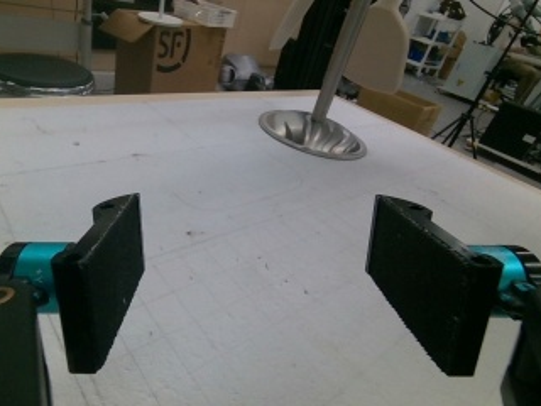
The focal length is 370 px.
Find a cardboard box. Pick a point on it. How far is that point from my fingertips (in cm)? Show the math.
Where the fingertips would meet: pixel (252, 227), depth ≈ 11.4 cm
Cardboard box: pixel (168, 61), depth ≈ 177.6 cm
Forward = object depth − fingertip depth = 177.6 − 11.4 = 166.2 cm
Right of the fingertips ≈ -26.8 cm
Down from the fingertips ≈ -69.2 cm
Total distance = √(forward² + right² + down²) = √(166.2² + (-26.8)² + (-69.2)²) = 182.0 cm
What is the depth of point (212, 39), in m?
1.91
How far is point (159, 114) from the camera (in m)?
0.44
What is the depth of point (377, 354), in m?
0.21
